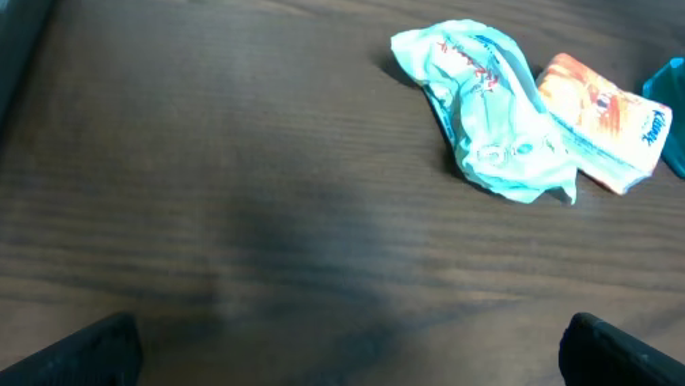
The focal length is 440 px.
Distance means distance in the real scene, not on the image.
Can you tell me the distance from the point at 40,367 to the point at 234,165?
14.4 centimetres

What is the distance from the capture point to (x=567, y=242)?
0.225 meters

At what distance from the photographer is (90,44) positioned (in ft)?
0.748

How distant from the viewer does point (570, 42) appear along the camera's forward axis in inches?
11.95

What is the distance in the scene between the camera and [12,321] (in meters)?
0.163

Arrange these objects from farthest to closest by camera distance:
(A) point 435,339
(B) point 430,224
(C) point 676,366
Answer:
(B) point 430,224 → (A) point 435,339 → (C) point 676,366

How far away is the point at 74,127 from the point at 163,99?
42mm

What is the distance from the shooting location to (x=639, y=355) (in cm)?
7.1

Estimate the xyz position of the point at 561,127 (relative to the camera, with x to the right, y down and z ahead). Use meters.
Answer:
(0.115, -0.035, 0.229)

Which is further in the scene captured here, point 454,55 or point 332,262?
point 454,55

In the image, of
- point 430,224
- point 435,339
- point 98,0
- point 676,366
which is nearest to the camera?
point 676,366

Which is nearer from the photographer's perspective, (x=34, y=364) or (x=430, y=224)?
(x=34, y=364)

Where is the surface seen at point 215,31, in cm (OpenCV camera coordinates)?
(-7.2, -9.2, 24.9)

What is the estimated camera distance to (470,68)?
22.1 centimetres

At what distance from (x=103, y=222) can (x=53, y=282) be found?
0.095 ft

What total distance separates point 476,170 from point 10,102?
0.220 metres

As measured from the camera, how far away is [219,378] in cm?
16.7

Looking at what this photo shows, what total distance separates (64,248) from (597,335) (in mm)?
187

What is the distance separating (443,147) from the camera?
23.9cm

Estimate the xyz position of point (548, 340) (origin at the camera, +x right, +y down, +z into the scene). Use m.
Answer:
(0.093, 0.066, 0.198)

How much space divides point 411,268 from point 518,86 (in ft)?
0.335

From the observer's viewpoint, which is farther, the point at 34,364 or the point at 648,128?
the point at 648,128

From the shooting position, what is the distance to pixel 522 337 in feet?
0.644
